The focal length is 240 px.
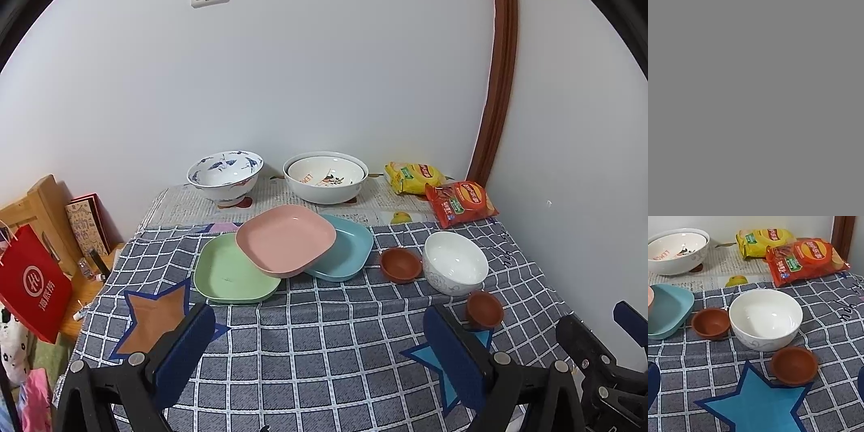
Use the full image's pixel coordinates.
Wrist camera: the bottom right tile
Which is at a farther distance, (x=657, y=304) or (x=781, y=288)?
(x=781, y=288)

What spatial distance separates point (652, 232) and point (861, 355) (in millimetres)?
645

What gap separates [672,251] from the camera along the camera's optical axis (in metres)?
0.626

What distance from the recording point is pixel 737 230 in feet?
2.241

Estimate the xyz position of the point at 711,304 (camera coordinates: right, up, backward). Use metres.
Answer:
(-0.092, 0.041, -0.485)

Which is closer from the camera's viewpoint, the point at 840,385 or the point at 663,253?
the point at 840,385

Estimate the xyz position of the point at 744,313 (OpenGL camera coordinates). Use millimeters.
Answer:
(-21, 19, -419)

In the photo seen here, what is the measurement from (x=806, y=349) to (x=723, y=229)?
18.95 inches

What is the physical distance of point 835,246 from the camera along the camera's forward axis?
76.0 cm

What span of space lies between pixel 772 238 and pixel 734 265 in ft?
0.439

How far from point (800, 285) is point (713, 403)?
0.339m

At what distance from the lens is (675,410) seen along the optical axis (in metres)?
0.317

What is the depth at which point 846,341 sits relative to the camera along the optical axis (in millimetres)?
413

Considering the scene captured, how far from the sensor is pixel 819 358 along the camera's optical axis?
382mm

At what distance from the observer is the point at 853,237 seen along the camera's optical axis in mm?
706

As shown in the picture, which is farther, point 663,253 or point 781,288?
point 663,253

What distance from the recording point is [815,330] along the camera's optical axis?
0.416 meters
